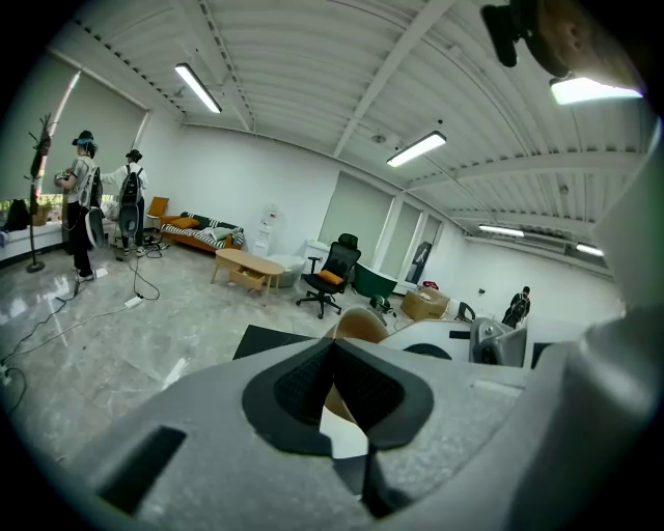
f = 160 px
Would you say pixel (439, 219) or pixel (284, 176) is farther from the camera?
Pixel (439, 219)
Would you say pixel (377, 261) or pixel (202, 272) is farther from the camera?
Pixel (377, 261)
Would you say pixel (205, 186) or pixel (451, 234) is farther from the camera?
Pixel (451, 234)
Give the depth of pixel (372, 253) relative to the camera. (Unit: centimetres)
392 centimeters
